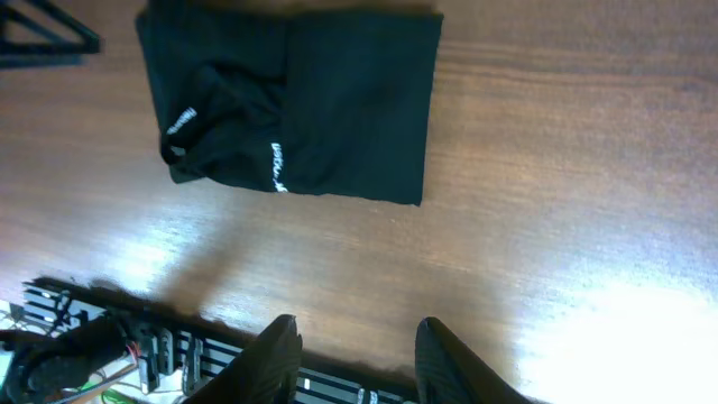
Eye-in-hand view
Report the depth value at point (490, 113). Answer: approx. 33.0 cm
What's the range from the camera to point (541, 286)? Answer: approx. 33.8 cm
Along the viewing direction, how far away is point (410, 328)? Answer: approx. 38.6 cm
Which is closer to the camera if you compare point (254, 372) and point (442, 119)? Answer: point (254, 372)
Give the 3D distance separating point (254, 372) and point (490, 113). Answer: approx. 32.1 cm
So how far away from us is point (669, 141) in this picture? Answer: approx. 29.1 cm
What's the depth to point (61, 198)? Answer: approx. 53.1 cm
